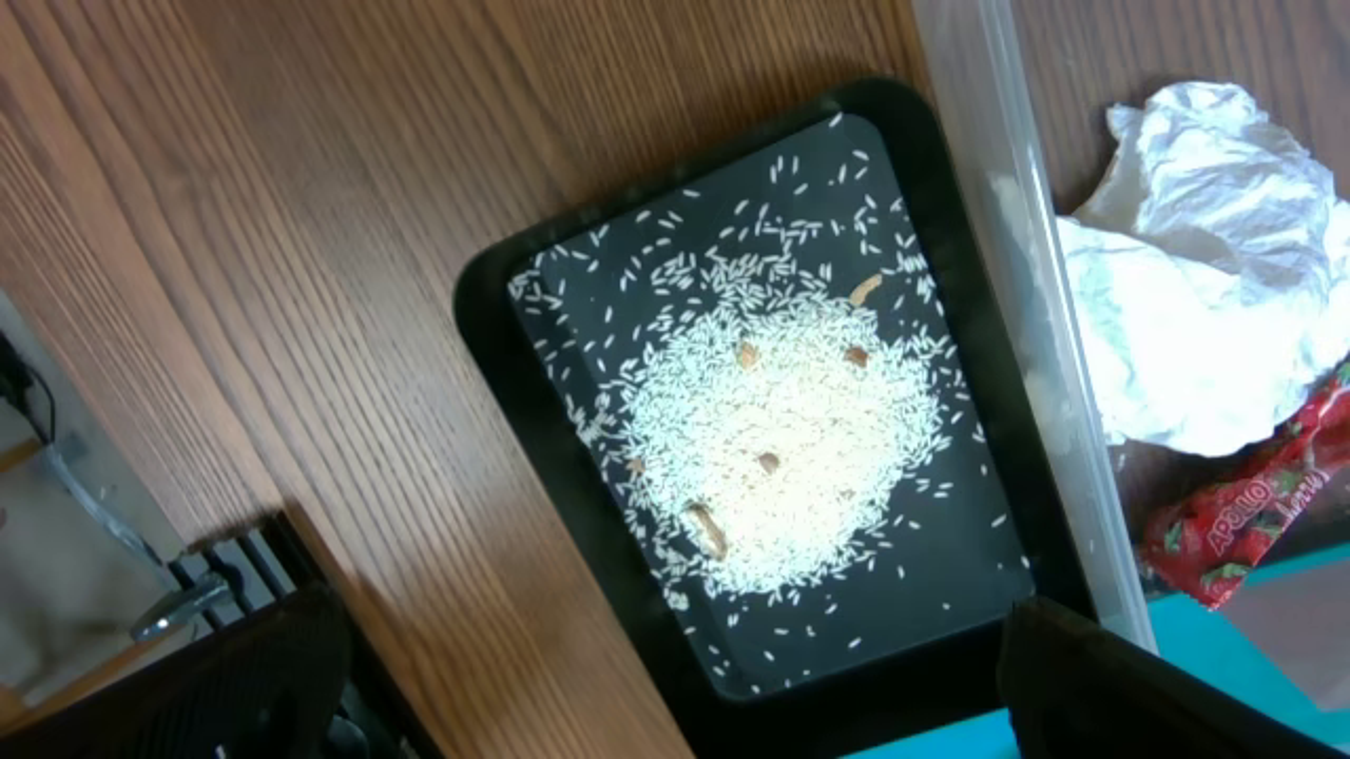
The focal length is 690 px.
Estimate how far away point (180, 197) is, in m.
0.292
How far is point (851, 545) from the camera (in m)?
0.323
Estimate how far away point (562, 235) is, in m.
0.286
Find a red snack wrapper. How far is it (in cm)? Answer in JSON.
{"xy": [1216, 530], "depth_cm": 27.0}
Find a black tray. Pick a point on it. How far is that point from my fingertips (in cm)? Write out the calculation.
Where the fingertips would meet: at (670, 623), depth ~ 9.5 cm
Black tray: at (855, 705), depth ~ 33.5 cm
Forward = object depth - fingertip depth = 33.5 - 9.5 = 24.0 cm
Right of the fingertips ~ 8.8 cm
Down from the fingertips ~ 12.6 cm
Distance = sqrt(forward**2 + right**2 + down**2) = sqrt(24.0**2 + 8.8**2 + 12.6**2) = 28.5 cm
